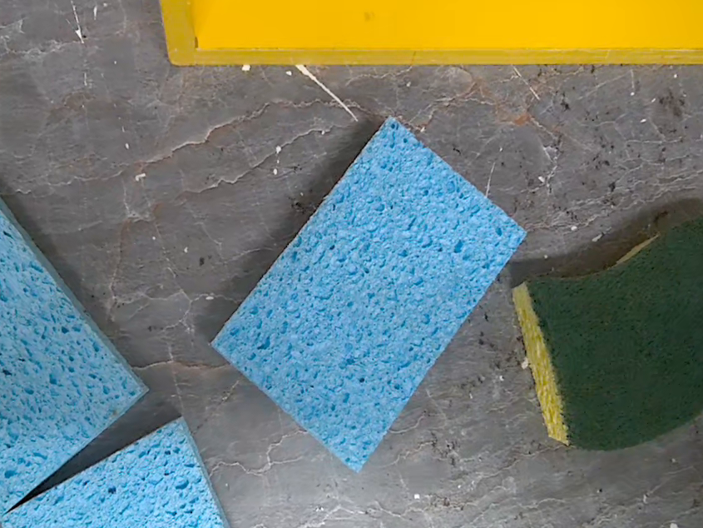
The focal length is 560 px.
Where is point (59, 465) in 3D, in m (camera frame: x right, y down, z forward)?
(-0.113, 0.073, 0.197)

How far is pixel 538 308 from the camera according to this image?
24.5 cm

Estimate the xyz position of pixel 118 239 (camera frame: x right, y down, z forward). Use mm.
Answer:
(-102, -10, 230)

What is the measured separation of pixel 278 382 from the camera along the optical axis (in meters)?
0.219

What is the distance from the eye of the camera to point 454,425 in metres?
0.248

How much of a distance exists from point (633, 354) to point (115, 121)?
0.780ft

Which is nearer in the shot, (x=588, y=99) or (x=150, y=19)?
(x=150, y=19)

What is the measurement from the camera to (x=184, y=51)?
242 mm

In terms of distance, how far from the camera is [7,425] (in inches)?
7.61

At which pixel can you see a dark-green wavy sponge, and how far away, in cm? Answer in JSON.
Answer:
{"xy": [676, 334], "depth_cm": 25.2}

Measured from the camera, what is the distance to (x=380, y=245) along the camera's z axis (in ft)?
0.787

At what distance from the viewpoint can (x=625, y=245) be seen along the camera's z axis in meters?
0.284

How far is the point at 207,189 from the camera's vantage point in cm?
24.4

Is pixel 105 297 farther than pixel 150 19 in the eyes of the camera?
No

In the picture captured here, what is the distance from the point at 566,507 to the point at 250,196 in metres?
0.186

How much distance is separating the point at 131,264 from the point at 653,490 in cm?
24.5

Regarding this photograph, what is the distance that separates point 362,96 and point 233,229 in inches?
3.33

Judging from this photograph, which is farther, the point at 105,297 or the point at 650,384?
the point at 650,384
